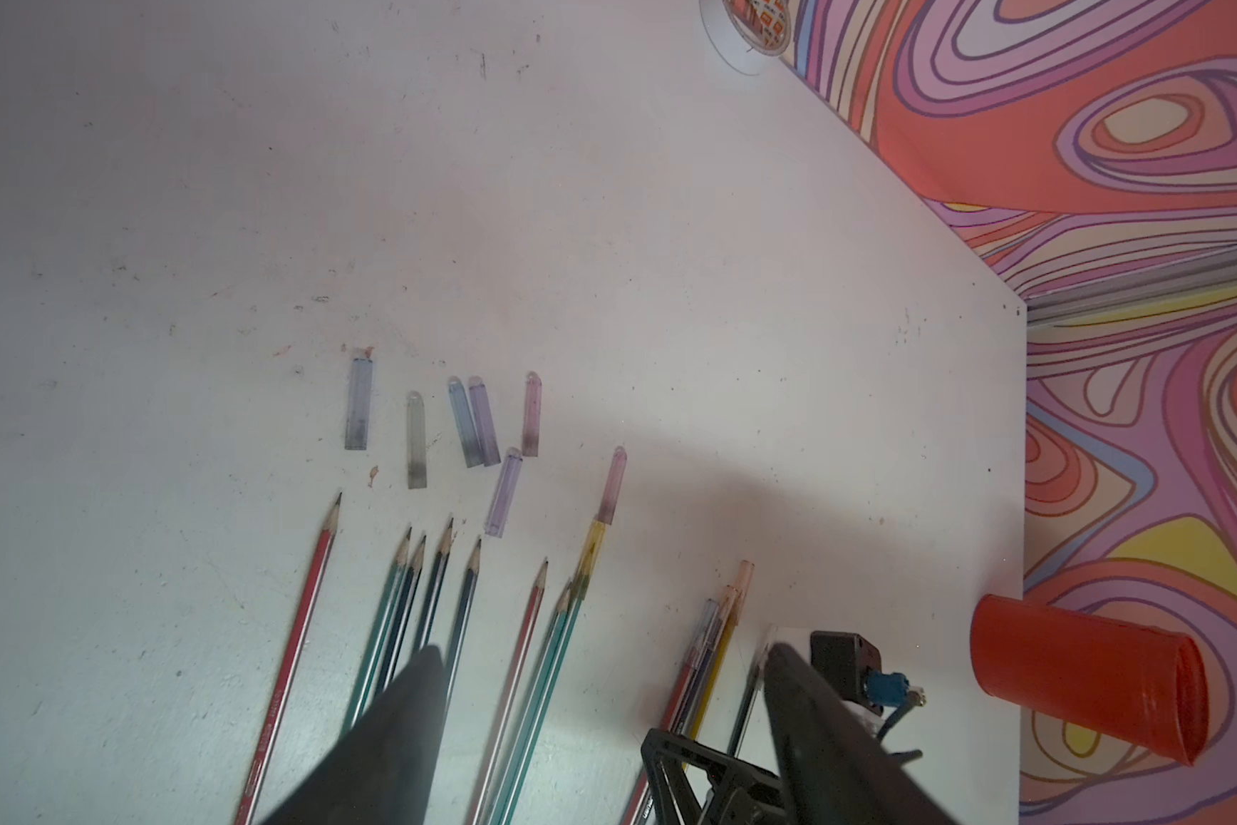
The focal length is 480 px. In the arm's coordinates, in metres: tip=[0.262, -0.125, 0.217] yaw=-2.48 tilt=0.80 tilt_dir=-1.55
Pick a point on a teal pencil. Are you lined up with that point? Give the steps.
Teal pencil: pixel (361, 687)
Spot straight below the gripper: (414, 549)
Offset right in the image ≈ -0.022 m
Offset up in the image ≈ -0.063 m
Image right, in the arm's axes = (cos(yaw), sin(yaw)) = (cos(-2.48), sin(-2.48)) = (-0.789, -0.614)
Image up, in the arm's axes = (-sin(yaw), cos(yaw)) = (0.614, -0.789)
Move = offset right × image right + offset up × image up = -0.022 × (-0.789, -0.614) + (-0.063) × (0.614, -0.789) = (-0.021, 0.063) m
New position = tip + move = (0.262, -0.125) + (-0.021, 0.063) = (0.241, -0.062) m
Length of the move = √((-0.021)² + 0.063²) = 0.066 m
Lined up (within 0.02 m)? 0.066 ≥ 0.02, so no
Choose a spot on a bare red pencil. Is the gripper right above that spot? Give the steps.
Bare red pencil: pixel (333, 518)
Spot straight below the gripper: (414, 549)
Offset right in the image ≈ -0.041 m
Offset up in the image ≈ 0.018 m
Image right, in the arm's axes = (cos(yaw), sin(yaw)) = (cos(-2.48), sin(-2.48)) = (-0.789, -0.614)
Image up, in the arm's axes = (-sin(yaw), cos(yaw)) = (0.614, -0.789)
Move = offset right × image right + offset up × image up = -0.041 × (-0.789, -0.614) + 0.018 × (0.614, -0.789) = (0.043, 0.011) m
New position = tip + move = (0.262, -0.125) + (0.043, 0.011) = (0.305, -0.114) m
Length of the move = √(0.043² + 0.011²) = 0.044 m
Lined up (within 0.02 m)? 0.044 ≥ 0.02, so no
